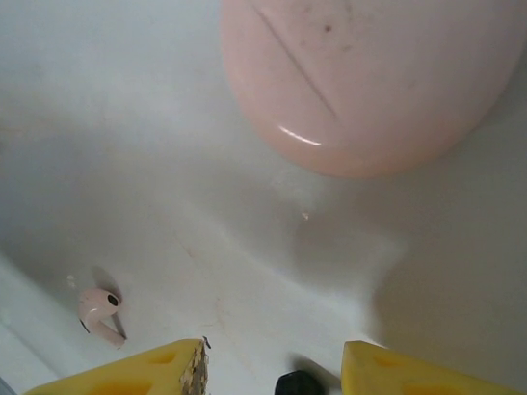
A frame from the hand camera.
If a marble started at the pale pink earbud at (98, 303) and rolled straight toward the right edge of the photo, would it cross the photo's centre line?
yes
In a swap of the black earbud at (300, 394) and the pale pink earbud at (98, 303), is the black earbud at (300, 394)'s trip across the image toward the right or left?
left
If the picture were mirrored top-to-bottom, would the pale pink earbud at (98, 303) then sit nearer the top edge than the black earbud at (300, 394)?
no
